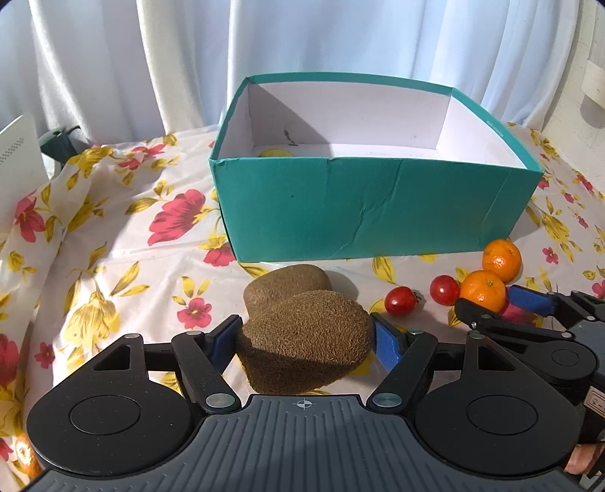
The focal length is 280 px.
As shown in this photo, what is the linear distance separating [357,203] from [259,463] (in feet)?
0.605

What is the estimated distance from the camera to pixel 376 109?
0.345m

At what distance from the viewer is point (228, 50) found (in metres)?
0.316

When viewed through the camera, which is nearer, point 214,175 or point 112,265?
point 214,175

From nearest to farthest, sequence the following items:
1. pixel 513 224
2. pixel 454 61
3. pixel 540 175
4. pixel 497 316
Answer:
pixel 497 316 → pixel 540 175 → pixel 513 224 → pixel 454 61

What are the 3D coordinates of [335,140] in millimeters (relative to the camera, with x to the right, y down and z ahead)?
(47, -157, 383)

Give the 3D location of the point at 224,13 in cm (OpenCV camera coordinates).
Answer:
(-11.0, -33.2, 28.3)

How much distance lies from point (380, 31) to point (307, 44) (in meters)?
0.124

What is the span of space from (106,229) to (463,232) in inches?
15.62

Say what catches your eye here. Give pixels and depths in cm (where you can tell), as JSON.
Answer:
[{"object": "yellow fruit", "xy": [275, 152]}, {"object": "white panel", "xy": [16, 162]}, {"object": "teal box", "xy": [370, 208], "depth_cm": 20.9}, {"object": "brown kiwi", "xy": [302, 351], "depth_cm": 11.0}]

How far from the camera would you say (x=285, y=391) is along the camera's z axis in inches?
4.42

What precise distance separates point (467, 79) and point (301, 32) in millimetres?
326

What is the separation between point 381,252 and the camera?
0.837 feet

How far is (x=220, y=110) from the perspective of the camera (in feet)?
1.335

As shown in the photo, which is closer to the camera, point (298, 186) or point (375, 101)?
point (298, 186)

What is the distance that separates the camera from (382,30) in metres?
0.338

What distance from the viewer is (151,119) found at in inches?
15.98

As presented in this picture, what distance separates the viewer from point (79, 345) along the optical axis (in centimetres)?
19.5
